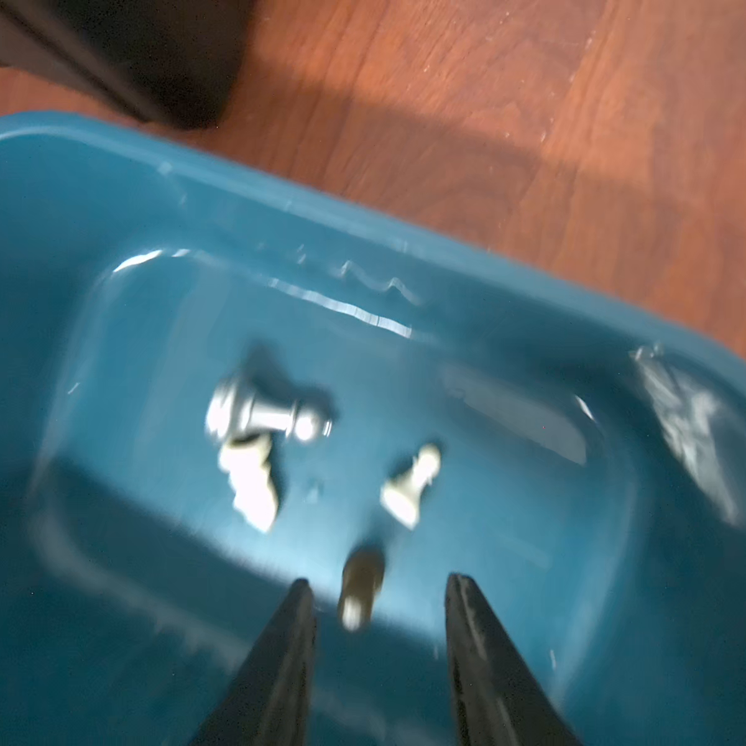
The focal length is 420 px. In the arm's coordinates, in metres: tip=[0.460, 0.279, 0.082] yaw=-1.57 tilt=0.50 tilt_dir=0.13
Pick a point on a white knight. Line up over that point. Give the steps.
White knight: pixel (251, 484)
Going straight down, the gripper lands at: (401, 517)
Gap right in the image ≈ -0.057 m
Gap up in the image ≈ 0.011 m
Image right, in the arm's axes = (cos(yaw), sin(yaw)) = (cos(-1.57), sin(-1.57)) = (0.001, -1.000)
Image up, in the arm's axes = (-sin(yaw), cos(yaw)) = (1.000, 0.001)
Move = gap right × image right + gap up × image up = -0.057 × (0.001, -1.000) + 0.011 × (1.000, 0.001) = (0.011, 0.057) m
New position = tip + move = (0.460, 0.279) + (0.011, 0.057) = (0.471, 0.336) m
Length of the move = √(0.011² + 0.057²) = 0.058 m
Lined up to begin with (within 0.02 m)? 0.058 ≥ 0.02, so no
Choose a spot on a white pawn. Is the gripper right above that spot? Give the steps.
White pawn: pixel (413, 484)
Going straight down, the gripper lands at: (401, 517)
Gap right in the image ≈ 0.004 m
Gap up in the image ≈ 0.012 m
Image right, in the arm's axes = (cos(yaw), sin(yaw)) = (cos(-1.57), sin(-1.57)) = (0.001, -1.000)
Image up, in the arm's axes = (-sin(yaw), cos(yaw)) = (1.000, 0.001)
Move = gap right × image right + gap up × image up = 0.004 × (0.001, -1.000) + 0.012 × (1.000, 0.001) = (0.012, -0.004) m
New position = tip + move = (0.460, 0.279) + (0.012, -0.004) = (0.472, 0.275) m
Length of the move = √(0.012² + (-0.004)²) = 0.013 m
Lined up (within 0.02 m)? 0.013 < 0.02, so yes
